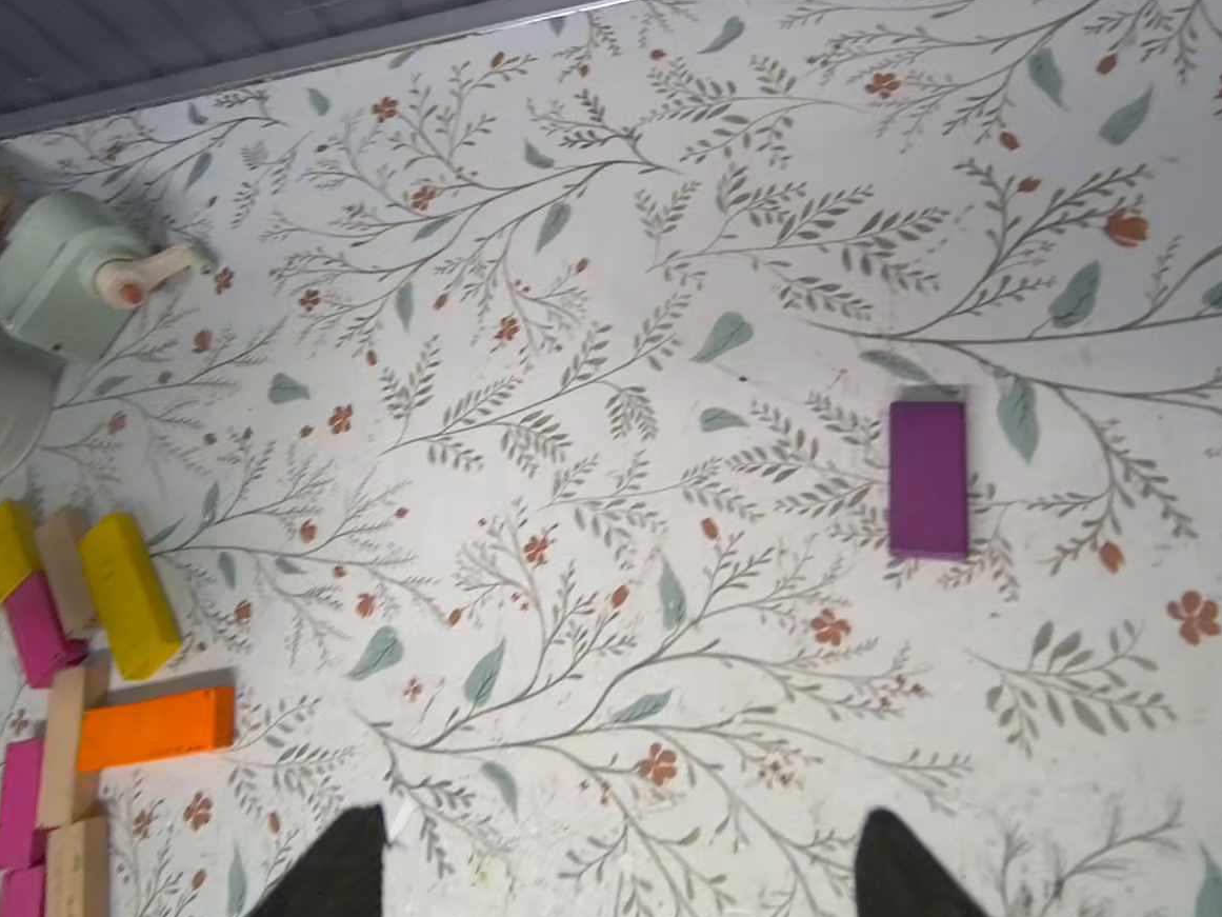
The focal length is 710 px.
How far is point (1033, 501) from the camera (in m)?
0.286
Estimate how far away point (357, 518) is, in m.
0.382
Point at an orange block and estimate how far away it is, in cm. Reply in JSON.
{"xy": [181, 724], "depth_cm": 36.5}
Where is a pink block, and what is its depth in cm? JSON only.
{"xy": [19, 913], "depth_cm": 36.4}
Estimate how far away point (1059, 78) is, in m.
0.328
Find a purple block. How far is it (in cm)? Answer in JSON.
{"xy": [924, 465], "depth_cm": 28.9}
